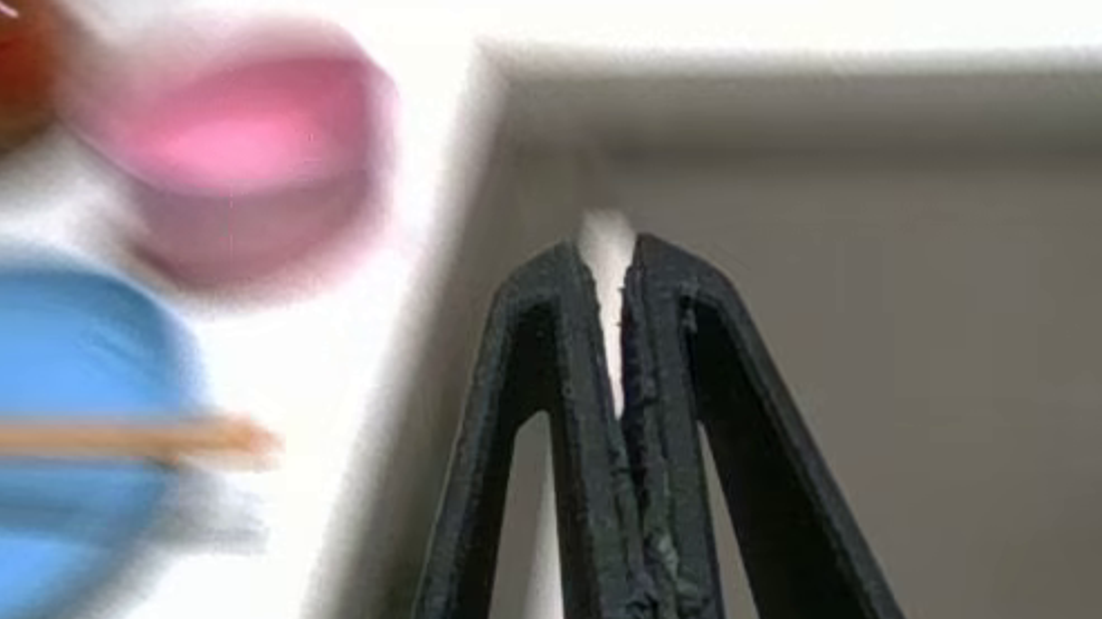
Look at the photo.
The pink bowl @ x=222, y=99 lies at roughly 62.4 cm from the camera.
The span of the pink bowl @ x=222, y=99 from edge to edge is 10.9 cm.
